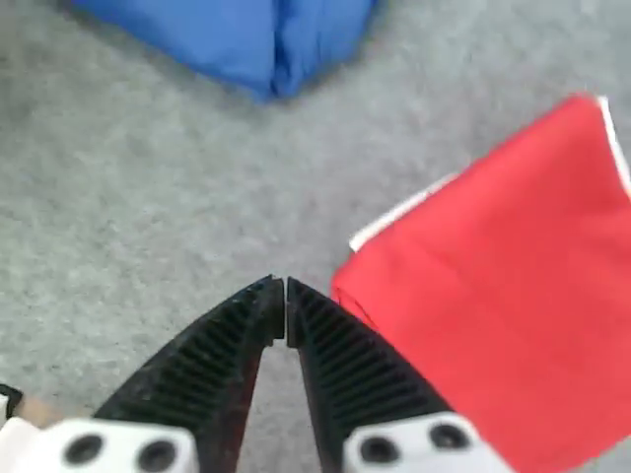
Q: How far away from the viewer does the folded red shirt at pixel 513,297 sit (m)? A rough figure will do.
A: 0.22
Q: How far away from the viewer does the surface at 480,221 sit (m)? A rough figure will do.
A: 0.20
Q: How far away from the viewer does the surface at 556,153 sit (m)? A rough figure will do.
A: 0.20
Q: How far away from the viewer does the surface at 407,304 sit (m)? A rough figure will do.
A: 0.20
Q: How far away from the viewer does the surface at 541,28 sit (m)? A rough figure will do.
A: 0.21
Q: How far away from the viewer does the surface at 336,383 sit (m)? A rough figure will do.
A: 0.09
